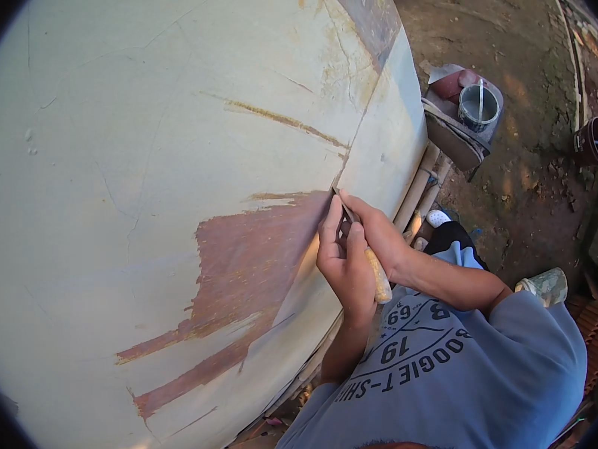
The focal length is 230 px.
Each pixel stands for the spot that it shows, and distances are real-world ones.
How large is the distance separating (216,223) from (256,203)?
0.142 feet

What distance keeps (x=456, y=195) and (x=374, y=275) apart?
1434 mm

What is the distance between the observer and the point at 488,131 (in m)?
0.765

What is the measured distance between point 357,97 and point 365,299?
9.58 inches

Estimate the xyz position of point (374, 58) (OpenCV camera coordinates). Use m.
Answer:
(0.091, -0.205, 0.219)

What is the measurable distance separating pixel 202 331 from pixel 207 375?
151mm

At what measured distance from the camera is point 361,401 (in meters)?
0.214

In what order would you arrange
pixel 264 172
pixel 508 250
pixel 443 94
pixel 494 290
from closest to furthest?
1. pixel 264 172
2. pixel 494 290
3. pixel 443 94
4. pixel 508 250

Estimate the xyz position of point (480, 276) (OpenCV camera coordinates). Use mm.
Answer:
(283, 84, 271)

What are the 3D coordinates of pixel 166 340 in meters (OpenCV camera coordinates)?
(-0.134, 0.117, 0.182)

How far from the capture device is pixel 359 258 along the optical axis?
259mm

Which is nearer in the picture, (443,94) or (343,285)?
(343,285)

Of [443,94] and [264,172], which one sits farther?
[443,94]

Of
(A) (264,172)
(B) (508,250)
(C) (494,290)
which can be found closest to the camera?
(A) (264,172)

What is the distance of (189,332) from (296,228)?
0.581 feet

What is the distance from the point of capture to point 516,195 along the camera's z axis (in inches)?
40.26

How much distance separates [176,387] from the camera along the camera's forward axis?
235mm

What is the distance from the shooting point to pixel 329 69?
6.81 inches

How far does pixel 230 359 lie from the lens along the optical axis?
1.115 ft

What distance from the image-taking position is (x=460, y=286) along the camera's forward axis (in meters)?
0.266

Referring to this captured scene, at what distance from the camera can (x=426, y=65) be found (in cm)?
120.7

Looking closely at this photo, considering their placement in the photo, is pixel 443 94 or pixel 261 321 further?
pixel 443 94

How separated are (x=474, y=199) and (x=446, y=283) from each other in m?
1.391
